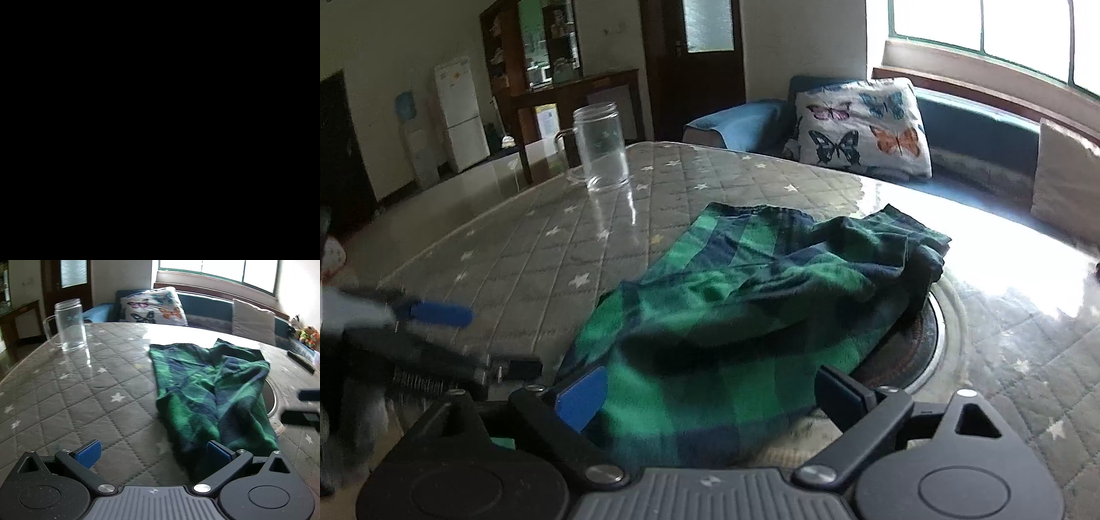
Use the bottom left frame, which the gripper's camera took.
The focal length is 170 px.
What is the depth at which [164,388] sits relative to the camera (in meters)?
0.28

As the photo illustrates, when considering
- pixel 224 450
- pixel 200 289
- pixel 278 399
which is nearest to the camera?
pixel 224 450

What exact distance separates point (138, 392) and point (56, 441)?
0.532 feet

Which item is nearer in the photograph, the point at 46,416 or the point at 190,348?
the point at 46,416

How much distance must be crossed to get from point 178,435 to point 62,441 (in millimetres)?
164

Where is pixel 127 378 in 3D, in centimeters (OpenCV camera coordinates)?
(-6.4, -2.3, 32.4)

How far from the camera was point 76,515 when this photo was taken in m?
0.04

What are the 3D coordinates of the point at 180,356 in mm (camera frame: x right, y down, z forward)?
(49, -83, 398)

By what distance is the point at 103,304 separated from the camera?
172.9 cm

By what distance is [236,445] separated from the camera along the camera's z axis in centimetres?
17.4

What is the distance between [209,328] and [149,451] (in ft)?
6.00

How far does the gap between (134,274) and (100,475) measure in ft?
6.86

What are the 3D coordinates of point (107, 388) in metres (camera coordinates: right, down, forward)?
(-0.097, -0.004, 0.298)

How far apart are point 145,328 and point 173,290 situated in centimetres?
131.1

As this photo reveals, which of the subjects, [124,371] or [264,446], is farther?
[124,371]

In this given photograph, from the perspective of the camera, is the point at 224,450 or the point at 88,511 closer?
the point at 88,511

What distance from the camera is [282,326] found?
1564 millimetres

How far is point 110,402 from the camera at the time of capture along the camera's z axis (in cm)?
26.7

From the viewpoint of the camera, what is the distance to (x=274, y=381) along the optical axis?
0.37 meters

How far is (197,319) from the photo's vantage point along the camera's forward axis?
1.75 m

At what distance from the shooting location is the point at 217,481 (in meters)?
0.07

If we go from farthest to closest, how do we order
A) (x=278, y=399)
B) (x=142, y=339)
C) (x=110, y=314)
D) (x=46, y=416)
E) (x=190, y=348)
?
(x=110, y=314)
(x=142, y=339)
(x=190, y=348)
(x=278, y=399)
(x=46, y=416)

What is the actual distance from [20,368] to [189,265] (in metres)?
2.67
